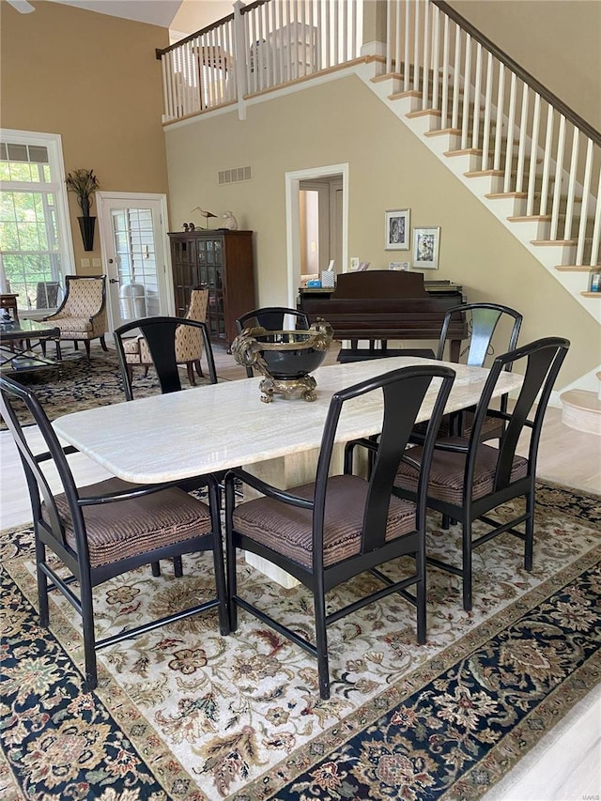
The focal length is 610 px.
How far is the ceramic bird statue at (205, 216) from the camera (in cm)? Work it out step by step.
Edge pixels: (191, 209), (209, 226)
Real span ≈ 33.1 cm
Apparent span = √((209 - 191)² + (226 - 209)²) = 25 px
Depth = focal length × real span / apparent span = 610 × 33.1 / 25 = 807.6 cm
